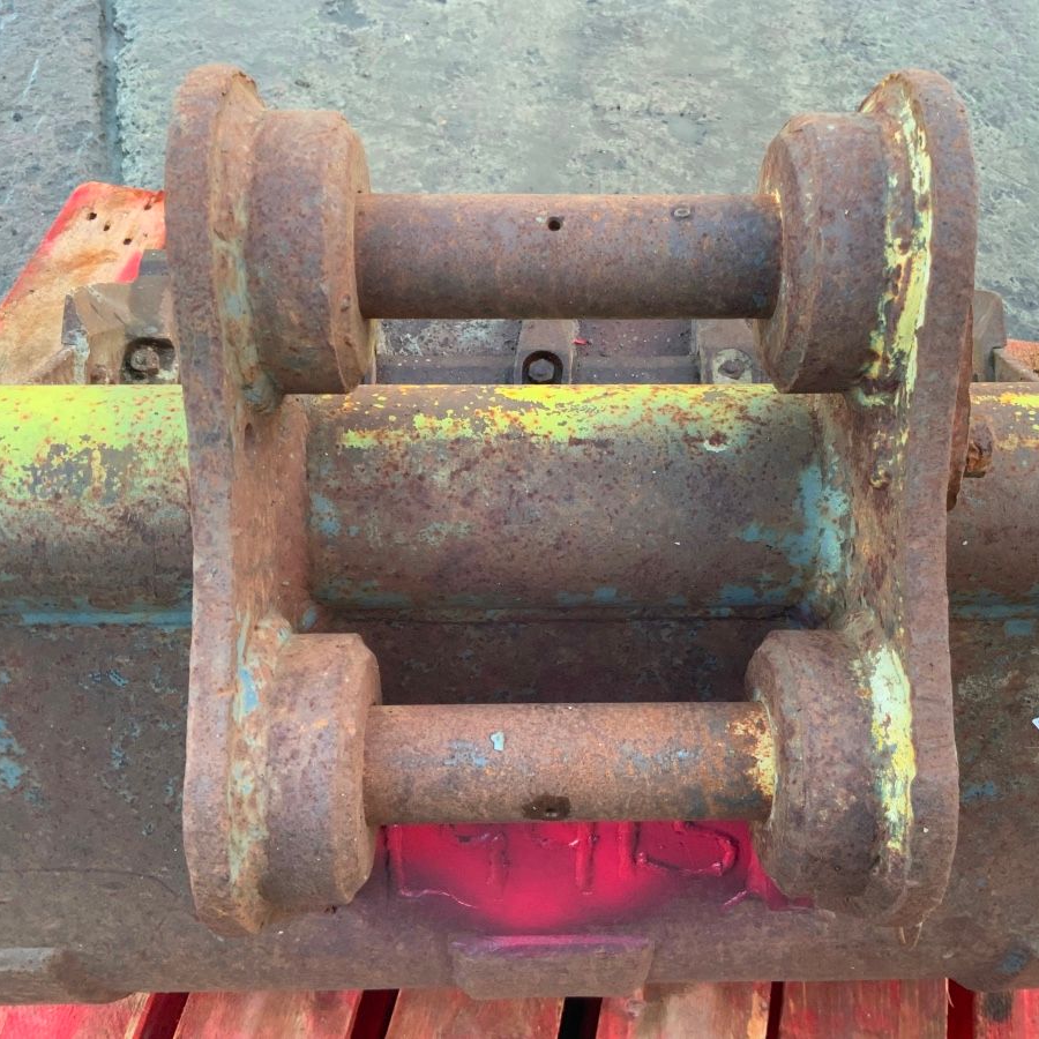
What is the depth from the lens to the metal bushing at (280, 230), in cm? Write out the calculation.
Opposite edges: (252, 83), (261, 372)
Real size parallel to the image plane ≈ 12.1 cm
Apparent size = √((261 − 252)² + (372 − 83)²) = 289 px
Focal length ≈ 1160 px
Depth = focal length × real size / apparent size = 1160 × 12.1 / 289 = 48.6 cm
